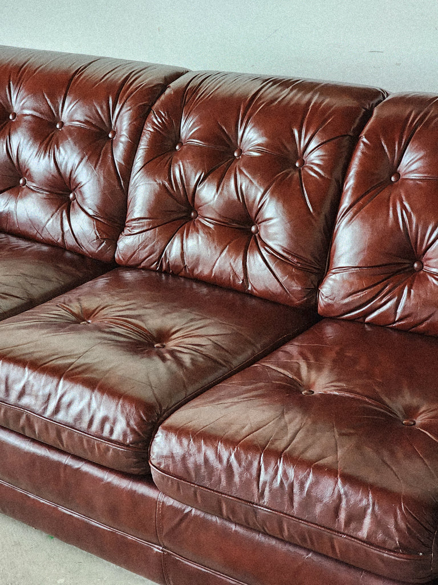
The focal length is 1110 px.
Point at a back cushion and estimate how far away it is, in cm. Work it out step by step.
Pixel: (242, 181)
Opposite edges: (140, 266), (370, 88)
Apparent size = √((370 - 140)² + (266 - 88)²) = 291 px
Physical size ≈ 70.0 cm
Depth = focal length · physical size / apparent size = 1110 · 70.0 / 291 = 267.0 cm
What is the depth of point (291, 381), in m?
2.25
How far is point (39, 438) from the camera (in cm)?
234.1
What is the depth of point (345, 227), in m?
2.51
